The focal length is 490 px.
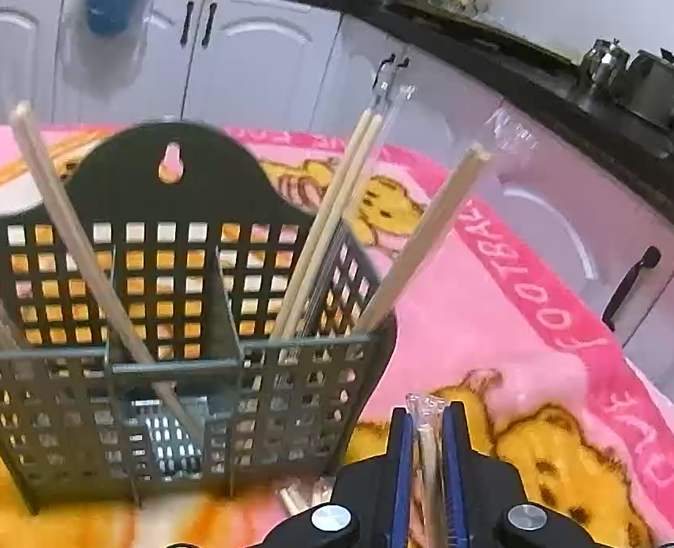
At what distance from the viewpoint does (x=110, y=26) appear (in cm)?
106.8

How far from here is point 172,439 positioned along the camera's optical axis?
0.248 meters

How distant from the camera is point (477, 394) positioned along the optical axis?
30.6 cm

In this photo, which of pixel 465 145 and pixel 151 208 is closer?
pixel 151 208

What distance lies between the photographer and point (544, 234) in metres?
0.615

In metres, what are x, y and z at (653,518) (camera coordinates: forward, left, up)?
(0.259, -0.219, -0.173)

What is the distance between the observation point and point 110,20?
1.054 meters

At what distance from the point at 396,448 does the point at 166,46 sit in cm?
140.9

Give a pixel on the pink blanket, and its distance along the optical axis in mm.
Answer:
[515,298], 459 mm

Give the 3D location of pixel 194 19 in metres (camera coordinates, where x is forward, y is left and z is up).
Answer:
(1.195, 0.423, 0.710)

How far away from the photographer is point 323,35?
1.330m

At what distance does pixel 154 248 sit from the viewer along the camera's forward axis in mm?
217

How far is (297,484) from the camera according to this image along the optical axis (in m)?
0.243

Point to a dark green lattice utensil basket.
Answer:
(168,361)

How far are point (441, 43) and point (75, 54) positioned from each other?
100.8 cm

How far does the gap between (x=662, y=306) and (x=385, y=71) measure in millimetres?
823

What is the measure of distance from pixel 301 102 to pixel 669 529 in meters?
1.438

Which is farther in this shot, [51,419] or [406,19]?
[406,19]

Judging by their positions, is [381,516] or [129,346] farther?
[129,346]
